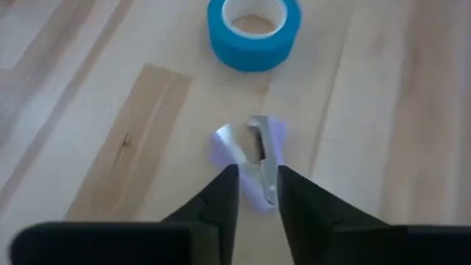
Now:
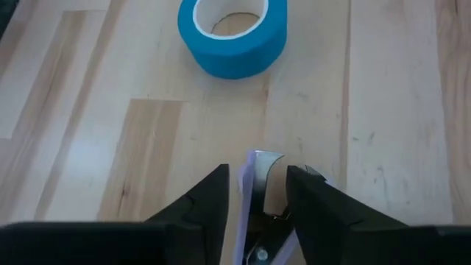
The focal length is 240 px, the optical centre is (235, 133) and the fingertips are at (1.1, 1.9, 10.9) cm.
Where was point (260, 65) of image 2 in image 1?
[266, 65]
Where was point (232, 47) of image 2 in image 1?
[247, 44]
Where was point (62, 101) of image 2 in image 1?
[74, 50]
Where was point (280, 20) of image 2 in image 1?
[289, 35]
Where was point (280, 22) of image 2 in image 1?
[289, 36]
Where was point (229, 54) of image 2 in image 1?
[244, 49]
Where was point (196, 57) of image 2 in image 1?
[213, 44]
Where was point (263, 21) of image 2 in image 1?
[278, 32]
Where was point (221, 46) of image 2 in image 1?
[239, 40]
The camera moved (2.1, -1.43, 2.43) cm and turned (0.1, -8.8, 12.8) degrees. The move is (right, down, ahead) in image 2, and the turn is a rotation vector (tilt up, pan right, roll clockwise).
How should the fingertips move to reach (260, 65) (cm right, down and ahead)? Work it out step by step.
Same point in image 1: (266, 65)
Lens distortion: small
With the camera's turn undone = (266, 65) rotated by (-0.1, 8.8, -12.8) degrees = (288, 54)
Disparity in x = 288 - 260 = 28 px
Pixels from centre = 288 - 235 = 53 px
Depth = (focal length · move right - pixels from centre · move ahead) / disparity = (240 · 2.1 - 53 · 2.43) / 28 = (504 - 128.79) / 28 = 375.21 / 28 = 13.4 cm
Right of the camera = (x - centre x) · depth / focal length = (260 - 235) · 13.4 / 240 = 1.4 cm
Down from the camera = (y - centre y) · depth / focal length = (65 - 133) · 13.4 / 240 = -3.8 cm
From the fingertips = (right, down, depth) - fingertips = (1.4, -3.8, 13.4) - (1.1, 1.9, 10.9) = (0.3, -5.7, 2.5) cm
If I closed now, would that point be between the fingertips? no
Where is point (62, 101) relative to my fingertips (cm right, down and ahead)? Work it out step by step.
Same point in image 1: (74, 50)
Lens distortion: small
With the camera's turn undone = (74, 50) rotated by (-0.1, 8.8, -12.8) degrees = (110, 88)
Disparity in x = 110 - 62 = 48 px
Pixels from centre = 110 - 235 = -125 px
Depth = (focal length · move right - pixels from centre · move ahead) / disparity = (240 · 2.1 - (-125) · 2.43) / 48 = (504 - (-303.75)) / 48 = 807.75 / 48 = 16.8 cm
Right of the camera = (x - centre x) · depth / focal length = (62 - 235) · 16.8 / 240 = -12.1 cm
Down from the camera = (y - centre y) · depth / focal length = (101 - 133) · 16.8 / 240 = -2.2 cm
From the fingertips = (right, down, depth) - fingertips = (-12.1, -2.2, 16.8) - (1.1, 1.9, 10.9) = (-13.2, -4.1, 5.9) cm
If I closed now, would that point be between the fingertips? no
